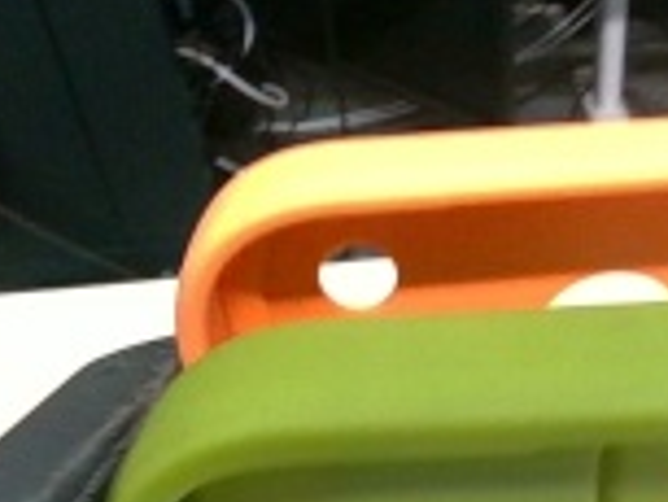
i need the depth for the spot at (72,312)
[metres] 0.4 meters
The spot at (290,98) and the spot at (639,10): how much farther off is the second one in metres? 0.3 meters
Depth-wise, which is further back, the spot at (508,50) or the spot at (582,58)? the spot at (582,58)
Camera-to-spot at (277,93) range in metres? 1.6 meters
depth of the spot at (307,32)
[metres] 1.5 meters
